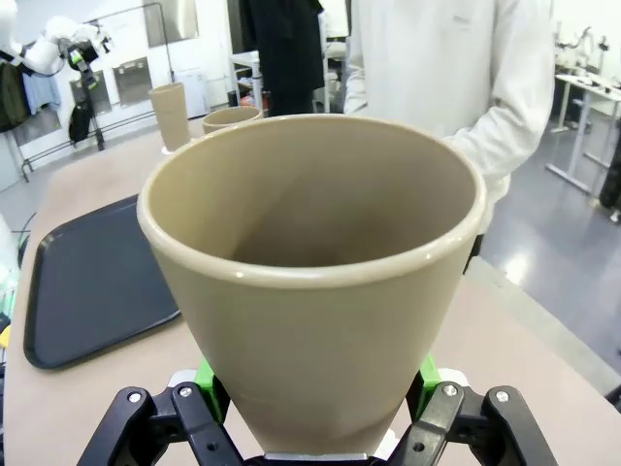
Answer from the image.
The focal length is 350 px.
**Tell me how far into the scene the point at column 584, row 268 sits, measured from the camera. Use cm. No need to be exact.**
Roughly 158 centimeters.

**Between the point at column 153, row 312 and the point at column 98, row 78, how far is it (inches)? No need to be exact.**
Roughly 151 inches.

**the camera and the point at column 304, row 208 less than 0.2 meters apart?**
Yes.

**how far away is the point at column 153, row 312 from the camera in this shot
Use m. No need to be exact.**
Roughly 0.38 meters.

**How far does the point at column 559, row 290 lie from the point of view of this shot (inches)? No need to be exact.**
Roughly 59 inches.

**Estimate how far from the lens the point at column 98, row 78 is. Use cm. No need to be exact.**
Roughly 298 centimeters.

